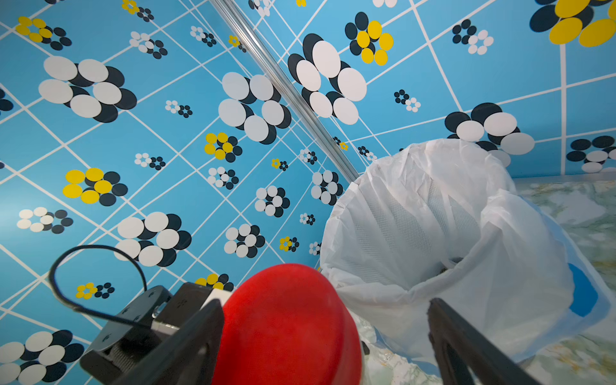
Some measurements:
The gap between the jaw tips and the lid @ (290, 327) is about 0.6 in.
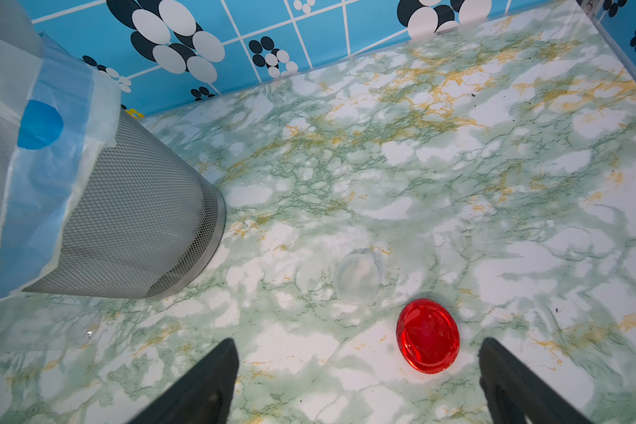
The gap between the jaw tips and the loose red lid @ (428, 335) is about 7.4 in.
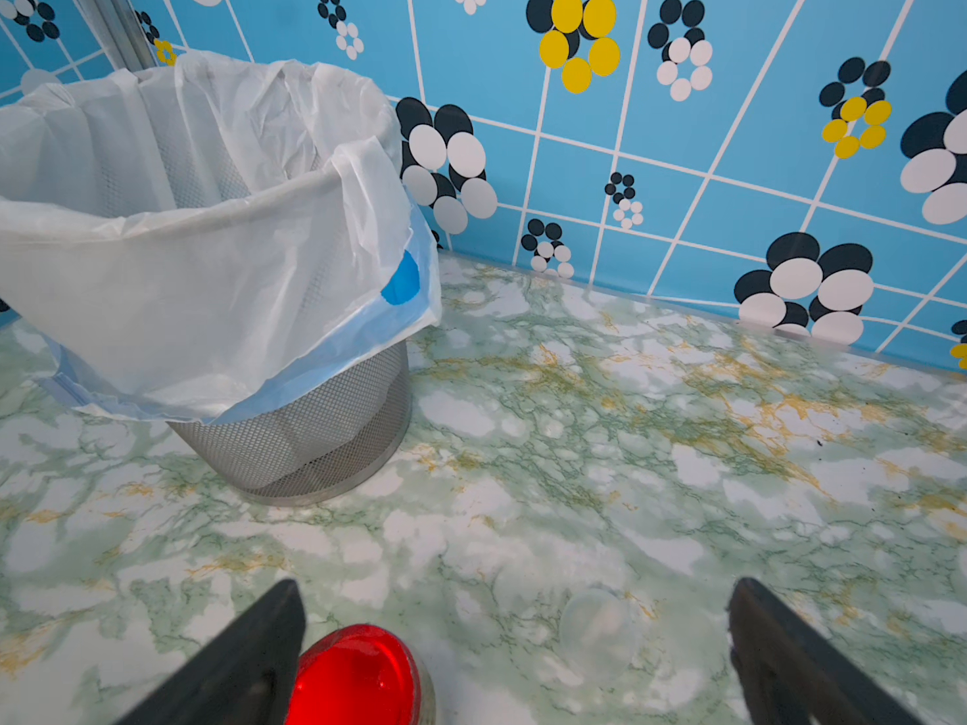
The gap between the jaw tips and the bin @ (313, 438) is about 11.2 in.
